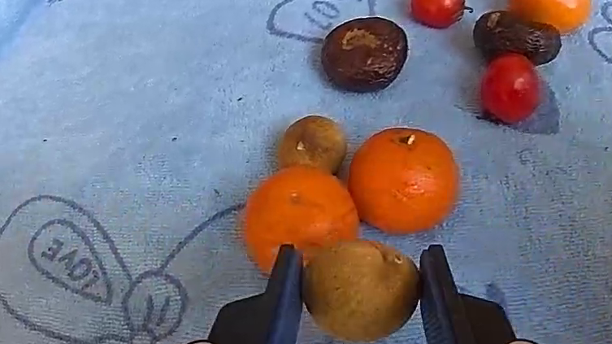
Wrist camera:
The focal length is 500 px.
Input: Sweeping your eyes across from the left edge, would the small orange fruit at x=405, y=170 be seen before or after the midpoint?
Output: after
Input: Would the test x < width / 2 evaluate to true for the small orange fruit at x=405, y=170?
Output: no
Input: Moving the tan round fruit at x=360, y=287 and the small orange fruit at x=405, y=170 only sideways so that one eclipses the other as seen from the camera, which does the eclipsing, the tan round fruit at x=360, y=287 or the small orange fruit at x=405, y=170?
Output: the tan round fruit
